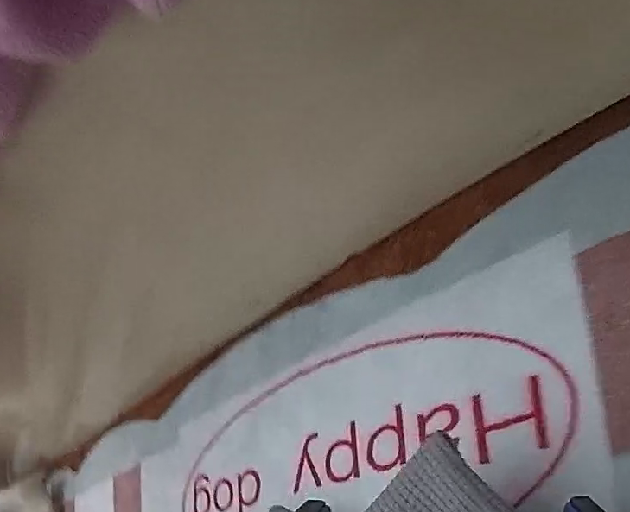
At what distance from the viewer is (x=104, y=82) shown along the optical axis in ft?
0.57

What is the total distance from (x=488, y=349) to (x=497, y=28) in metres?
0.11

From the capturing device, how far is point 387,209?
245 millimetres

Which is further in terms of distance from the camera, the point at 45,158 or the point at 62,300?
the point at 62,300

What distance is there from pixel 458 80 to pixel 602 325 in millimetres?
84

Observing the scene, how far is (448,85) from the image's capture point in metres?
0.18

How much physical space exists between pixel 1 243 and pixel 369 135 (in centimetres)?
15.6

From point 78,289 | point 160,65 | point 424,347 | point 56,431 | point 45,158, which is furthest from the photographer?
point 56,431

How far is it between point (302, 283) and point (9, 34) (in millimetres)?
189

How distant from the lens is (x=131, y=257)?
0.880 feet

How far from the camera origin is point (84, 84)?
17.4 centimetres

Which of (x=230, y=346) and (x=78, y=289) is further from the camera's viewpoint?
(x=230, y=346)

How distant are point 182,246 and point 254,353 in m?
0.10

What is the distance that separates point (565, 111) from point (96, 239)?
181 mm

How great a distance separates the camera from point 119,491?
1.590ft

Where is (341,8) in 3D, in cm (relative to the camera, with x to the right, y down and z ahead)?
(0.5, -6.3, 15.5)

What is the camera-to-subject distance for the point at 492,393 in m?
0.20

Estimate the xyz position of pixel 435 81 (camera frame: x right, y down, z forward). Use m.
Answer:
(0.033, -0.051, 0.180)

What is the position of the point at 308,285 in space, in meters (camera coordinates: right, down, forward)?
(-0.003, 0.014, 0.304)

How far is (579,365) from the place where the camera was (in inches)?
7.09

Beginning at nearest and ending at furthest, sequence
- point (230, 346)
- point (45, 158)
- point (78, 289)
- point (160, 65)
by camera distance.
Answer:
1. point (160, 65)
2. point (45, 158)
3. point (78, 289)
4. point (230, 346)

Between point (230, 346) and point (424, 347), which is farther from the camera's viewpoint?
point (230, 346)

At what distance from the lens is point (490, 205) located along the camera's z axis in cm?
22.8
